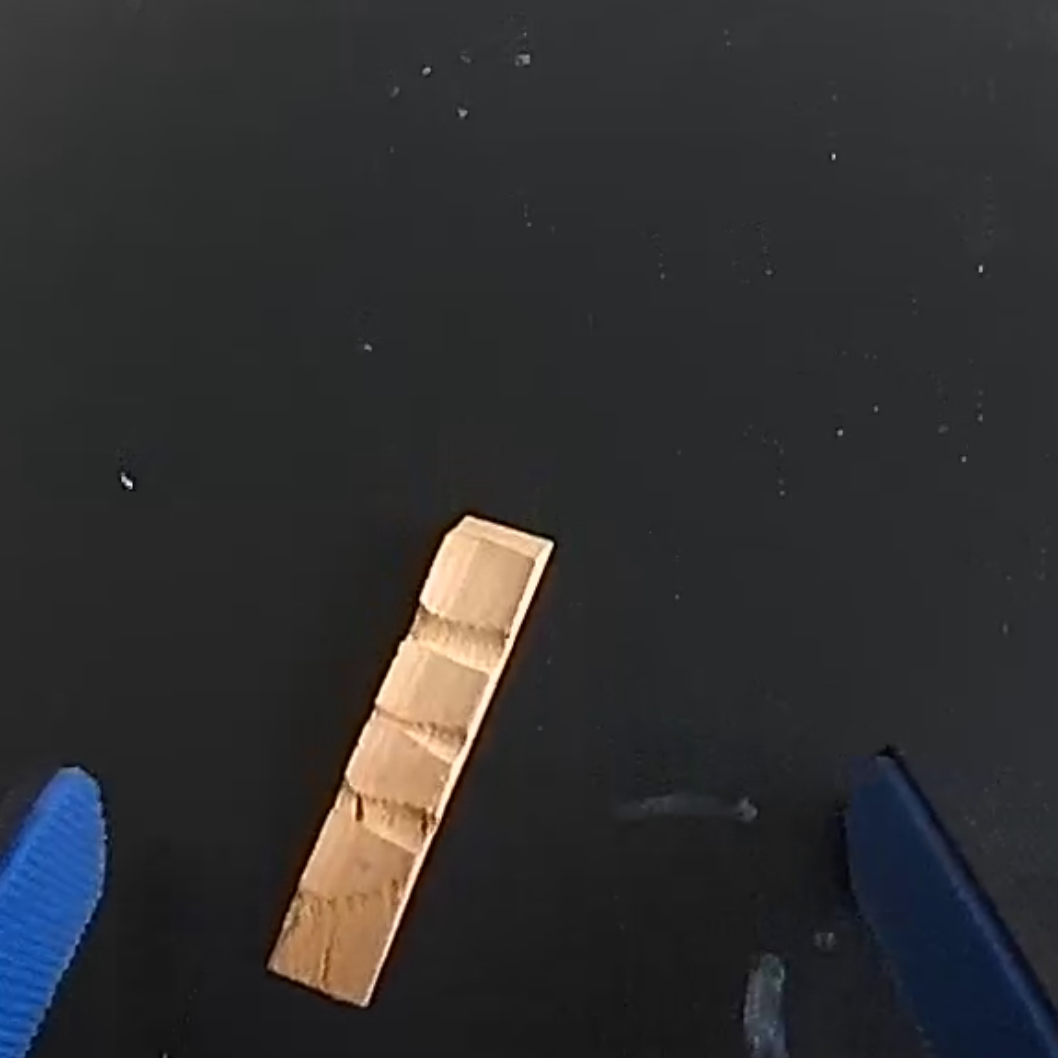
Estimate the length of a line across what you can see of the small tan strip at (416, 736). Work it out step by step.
Physical size ≈ 5.8 cm
Opposite edges: (316, 986), (501, 527)
Size in the image = √((501 − 316)² + (986 − 527)²) = 495 px
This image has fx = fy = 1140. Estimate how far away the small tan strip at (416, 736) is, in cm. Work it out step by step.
Distance = focal length × physical size ÷ size in the image = 1140 × 5.8 ÷ 495 = 13.4 cm
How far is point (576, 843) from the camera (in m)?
0.120
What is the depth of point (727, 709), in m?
0.125
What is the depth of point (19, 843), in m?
0.096
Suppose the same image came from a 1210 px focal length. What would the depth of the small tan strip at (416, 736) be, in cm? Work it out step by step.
Distance = focal length × physical size ÷ size in the image = 1210 × 5.8 ÷ 495 = 14.2 cm
